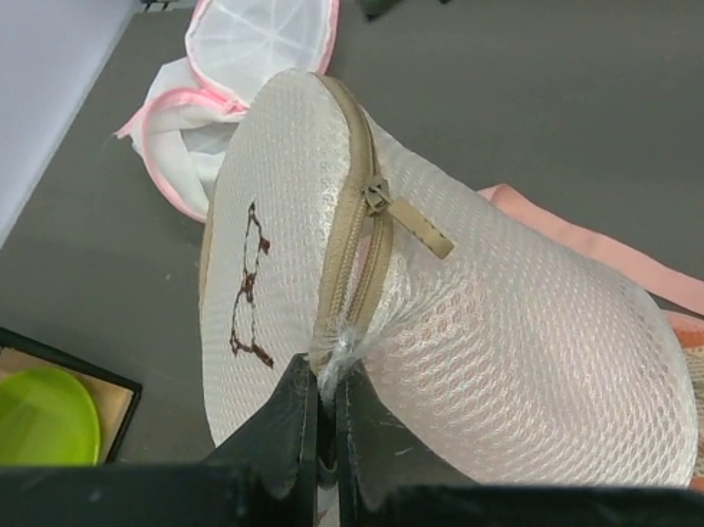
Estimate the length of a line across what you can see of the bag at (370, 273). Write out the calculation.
True size ≈ 18.3 cm
Edge pixels: (201, 250), (662, 314)
Apparent size = √((662 - 201)² + (314 - 250)²) = 465 px
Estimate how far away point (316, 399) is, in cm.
10.9
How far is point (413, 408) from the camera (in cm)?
15.0
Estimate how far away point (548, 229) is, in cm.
38.3
